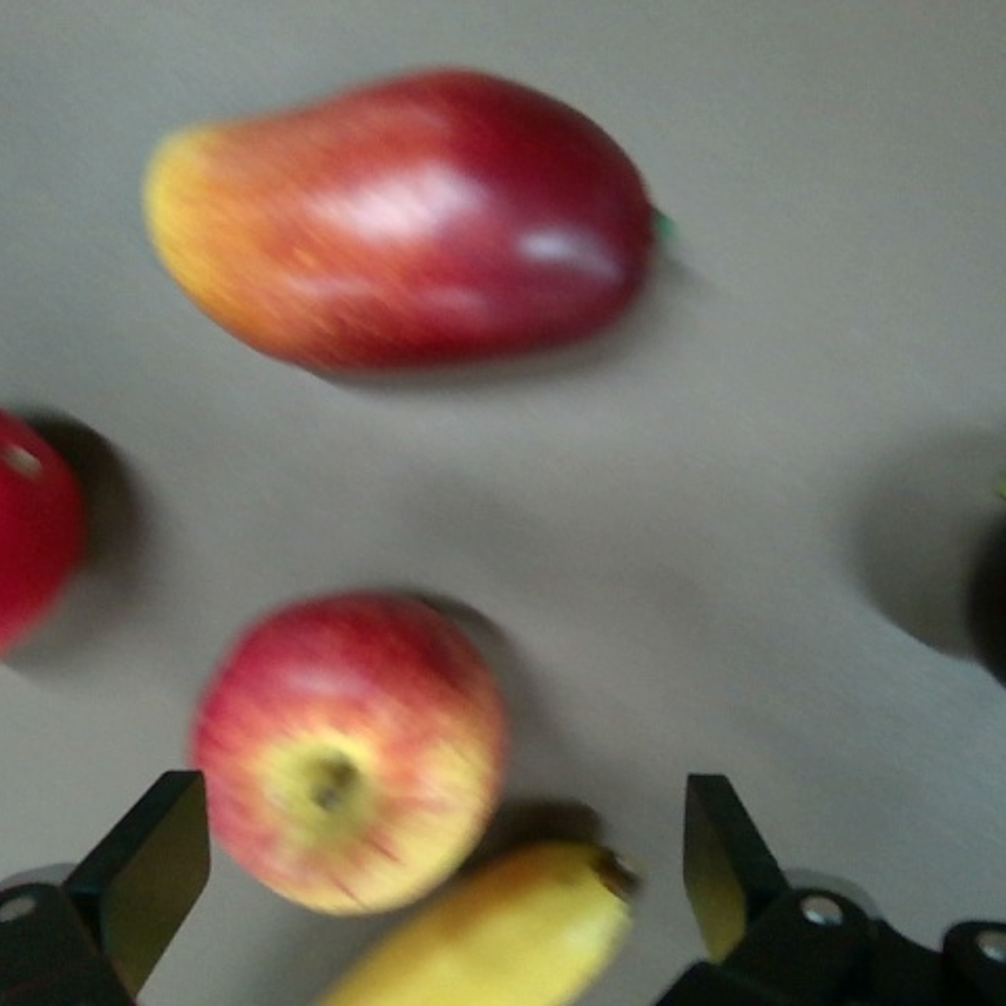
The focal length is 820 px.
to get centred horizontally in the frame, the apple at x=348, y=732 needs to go right.
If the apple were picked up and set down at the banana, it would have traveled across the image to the right.
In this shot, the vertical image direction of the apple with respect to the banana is up.
